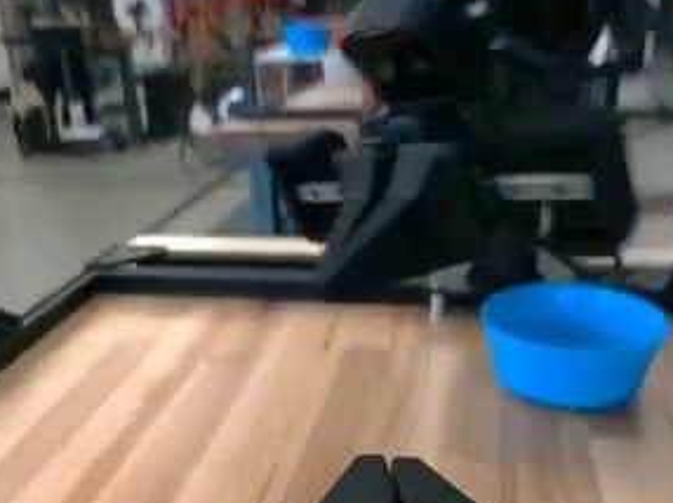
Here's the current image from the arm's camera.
The blue bowl @ (551, 325) is approximately 10cm in width.
By my estimate, the blue bowl @ (551, 325) is 56cm from the camera.
